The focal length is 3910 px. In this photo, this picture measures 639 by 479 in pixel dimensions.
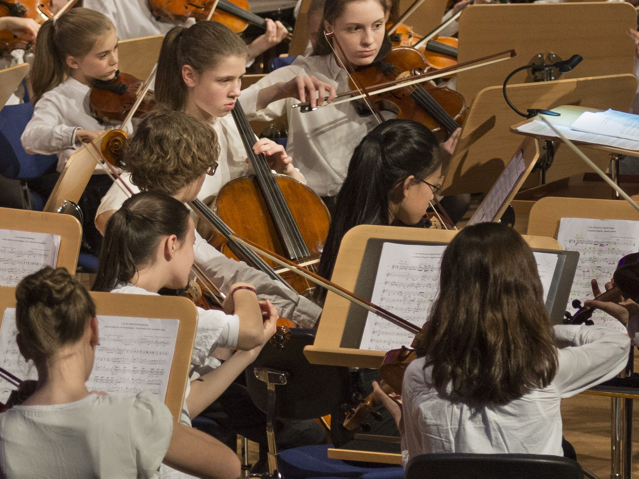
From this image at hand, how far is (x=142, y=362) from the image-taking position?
20.8ft

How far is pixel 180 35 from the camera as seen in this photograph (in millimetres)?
9072

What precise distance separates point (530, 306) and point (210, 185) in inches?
112

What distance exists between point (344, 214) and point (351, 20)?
156cm

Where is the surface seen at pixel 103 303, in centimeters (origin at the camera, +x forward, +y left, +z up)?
(640, 35, -10)

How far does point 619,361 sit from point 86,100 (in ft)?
11.8

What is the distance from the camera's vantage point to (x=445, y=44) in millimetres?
10866

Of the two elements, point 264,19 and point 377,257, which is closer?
point 377,257

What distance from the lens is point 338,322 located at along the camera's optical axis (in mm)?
7164

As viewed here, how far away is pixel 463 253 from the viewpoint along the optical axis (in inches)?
244

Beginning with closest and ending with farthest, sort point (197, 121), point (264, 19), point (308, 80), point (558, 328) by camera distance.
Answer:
point (558, 328) → point (197, 121) → point (308, 80) → point (264, 19)

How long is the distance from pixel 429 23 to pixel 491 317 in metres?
5.81

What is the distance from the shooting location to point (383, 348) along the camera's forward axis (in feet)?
23.2

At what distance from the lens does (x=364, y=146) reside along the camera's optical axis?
8.04 meters

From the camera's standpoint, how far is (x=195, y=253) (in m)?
7.64

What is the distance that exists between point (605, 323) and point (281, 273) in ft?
4.28

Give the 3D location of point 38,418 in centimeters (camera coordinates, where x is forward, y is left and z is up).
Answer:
(546, 39, -25)

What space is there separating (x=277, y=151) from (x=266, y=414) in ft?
5.11

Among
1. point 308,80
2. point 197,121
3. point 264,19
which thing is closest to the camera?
point 197,121

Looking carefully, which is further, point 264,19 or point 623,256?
point 264,19

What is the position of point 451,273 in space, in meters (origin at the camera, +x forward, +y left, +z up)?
(6.21, -0.21, -0.05)

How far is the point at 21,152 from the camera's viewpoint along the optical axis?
1057cm

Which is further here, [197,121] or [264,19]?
[264,19]
